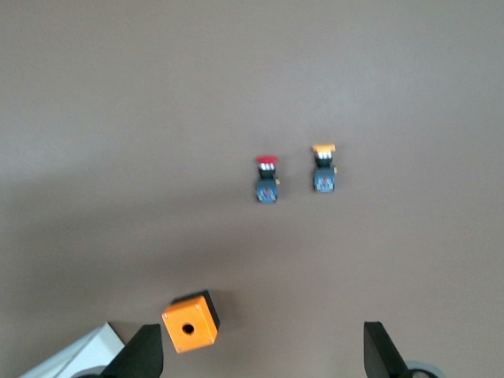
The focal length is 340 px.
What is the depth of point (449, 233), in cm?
62.8
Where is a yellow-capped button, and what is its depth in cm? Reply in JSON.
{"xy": [325, 170], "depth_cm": 58.2}
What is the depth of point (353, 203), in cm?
61.9
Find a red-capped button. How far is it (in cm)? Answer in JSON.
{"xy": [267, 178], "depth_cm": 59.9}
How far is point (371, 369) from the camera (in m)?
0.135
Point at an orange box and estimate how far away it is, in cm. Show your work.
Pixel: (190, 322)
Opposite edges: (184, 299), (198, 348)
Span in the image = sqrt((198 - 184)^2 + (348 - 299)^2) = 51 px
Real span: about 9.1 cm
Distance from the camera = focal length * real span / span in the image = 340 * 9.1 / 51 = 60.7 cm
